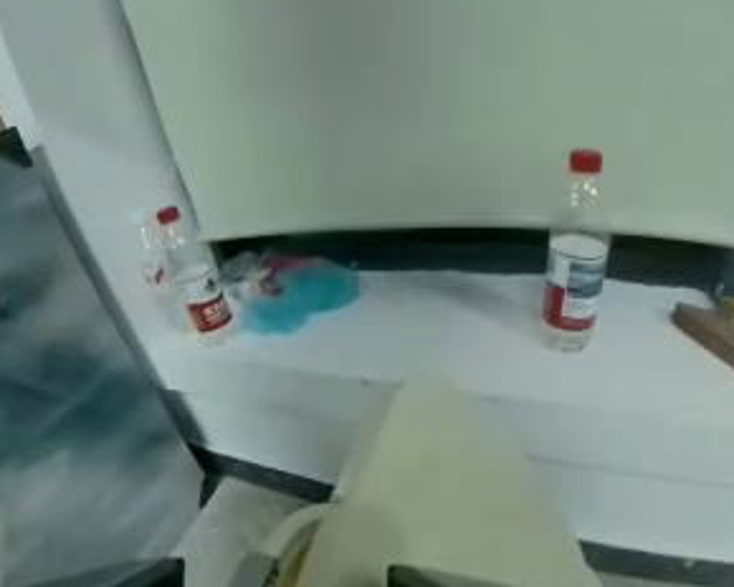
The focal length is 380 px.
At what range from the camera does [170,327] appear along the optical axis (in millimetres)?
642

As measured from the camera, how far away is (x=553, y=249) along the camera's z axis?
1.400ft

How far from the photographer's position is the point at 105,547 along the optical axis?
0.461 metres

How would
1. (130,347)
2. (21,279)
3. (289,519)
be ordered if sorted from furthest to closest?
(130,347), (21,279), (289,519)

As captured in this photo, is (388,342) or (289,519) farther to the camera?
(388,342)

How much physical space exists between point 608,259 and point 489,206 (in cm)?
23.3

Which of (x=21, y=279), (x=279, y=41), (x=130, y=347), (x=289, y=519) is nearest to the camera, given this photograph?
(x=289, y=519)

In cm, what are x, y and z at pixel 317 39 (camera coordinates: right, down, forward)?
(-5.2, -34.4, 48.7)

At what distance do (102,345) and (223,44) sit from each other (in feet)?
1.655

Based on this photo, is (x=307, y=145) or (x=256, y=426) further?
(x=256, y=426)

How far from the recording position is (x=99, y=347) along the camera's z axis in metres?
0.508

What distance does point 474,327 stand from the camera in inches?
21.09

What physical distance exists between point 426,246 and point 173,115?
0.499 m

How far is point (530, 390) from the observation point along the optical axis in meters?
0.419

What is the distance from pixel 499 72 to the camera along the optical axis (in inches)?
17.64

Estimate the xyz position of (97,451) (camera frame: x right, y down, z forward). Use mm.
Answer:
(-432, 244, 480)

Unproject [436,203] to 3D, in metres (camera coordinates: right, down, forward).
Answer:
(0.099, -0.127, 0.558)

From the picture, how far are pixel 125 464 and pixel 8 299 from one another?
1.136 feet

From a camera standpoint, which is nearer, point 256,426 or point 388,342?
point 388,342

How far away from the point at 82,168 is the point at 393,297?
0.533 metres

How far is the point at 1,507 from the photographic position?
313 millimetres

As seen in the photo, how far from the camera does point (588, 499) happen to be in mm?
442

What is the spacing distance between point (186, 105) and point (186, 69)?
59mm
